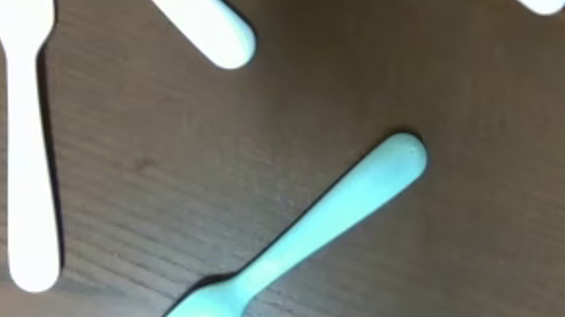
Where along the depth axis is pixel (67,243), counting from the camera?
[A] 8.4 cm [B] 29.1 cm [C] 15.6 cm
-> [B]
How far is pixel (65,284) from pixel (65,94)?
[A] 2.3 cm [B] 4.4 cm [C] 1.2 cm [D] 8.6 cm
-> [D]
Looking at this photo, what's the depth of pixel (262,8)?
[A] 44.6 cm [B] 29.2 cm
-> [B]
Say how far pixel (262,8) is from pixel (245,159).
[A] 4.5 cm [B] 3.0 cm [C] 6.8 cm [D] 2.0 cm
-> [C]
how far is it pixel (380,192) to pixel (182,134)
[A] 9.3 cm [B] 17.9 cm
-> [A]
